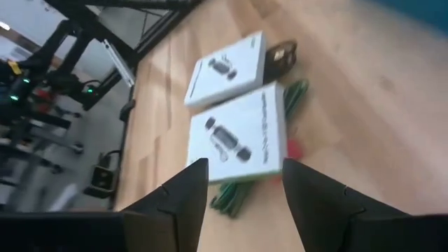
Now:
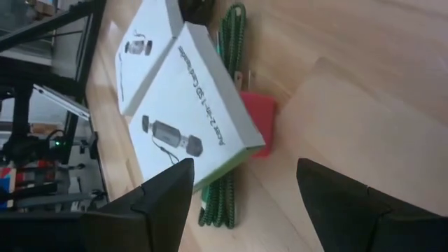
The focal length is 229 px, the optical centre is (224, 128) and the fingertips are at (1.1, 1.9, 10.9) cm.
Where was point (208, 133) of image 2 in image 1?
[258, 152]
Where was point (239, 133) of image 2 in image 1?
[280, 161]
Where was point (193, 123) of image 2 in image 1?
[251, 141]
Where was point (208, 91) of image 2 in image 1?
[271, 128]
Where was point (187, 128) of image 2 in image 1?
[245, 142]
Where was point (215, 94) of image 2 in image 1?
[275, 132]
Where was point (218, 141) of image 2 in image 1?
[262, 159]
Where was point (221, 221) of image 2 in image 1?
[226, 211]
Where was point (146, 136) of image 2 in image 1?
[206, 131]
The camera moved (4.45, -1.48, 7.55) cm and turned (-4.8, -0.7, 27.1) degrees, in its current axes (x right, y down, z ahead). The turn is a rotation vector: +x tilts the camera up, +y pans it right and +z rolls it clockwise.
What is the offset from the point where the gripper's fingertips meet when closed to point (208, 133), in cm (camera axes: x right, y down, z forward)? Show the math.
In image 1: (258, 152)
Lens distortion: small
Corrected for the turn = (258, 152) rotated by (4.8, 0.7, -27.1) degrees = (263, 115)
Disparity in x = 263 - 208 = 55 px
Pixels from centre = 263 - 224 = 39 px
Depth = (focal length · move right - pixels from centre · move ahead) / disparity = (229 · 4.45 - 39 · 7.55) / 55 = (1019.05 - 294.45) / 55 = 724.6 / 55 = 13.2 cm
Right of the camera = (x - centre x) · depth / focal length = (208 - 224) · 13.2 / 229 = -0.9 cm
Down from the camera = (y - centre y) · depth / focal length = (133 - 128) · 13.2 / 229 = 0.3 cm
Offset = (right, down, depth) - fingertips = (-0.9, 0.3, 13.2) - (1.1, 1.9, 10.9) = (-2.0, -1.6, 2.3) cm
Would the fingertips close on that exact spot? no
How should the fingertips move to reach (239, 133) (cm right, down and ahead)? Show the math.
In image 1: (280, 161)
Lens distortion: small
Corrected for the turn = (280, 161) rotated by (4.8, 0.7, -27.1) degrees = (287, 113)
Disparity in x = 287 - 239 = 48 px
Pixels from centre = 287 - 224 = 63 px
Depth = (focal length · move right - pixels from centre · move ahead) / disparity = (229 · 4.45 - 63 · 7.55) / 48 = (1019.05 - 475.65) / 48 = 543.4 / 48 = 11.3 cm
Right of the camera = (x - centre x) · depth / focal length = (239 - 224) · 11.3 / 229 = 0.7 cm
Down from the camera = (y - centre y) · depth / focal length = (133 - 128) · 11.3 / 229 = 0.2 cm
Offset = (right, down, depth) - fingertips = (0.7, 0.2, 11.3) - (1.1, 1.9, 10.9) = (-0.4, -1.7, 0.4) cm
Would the fingertips close on that exact spot? maybe
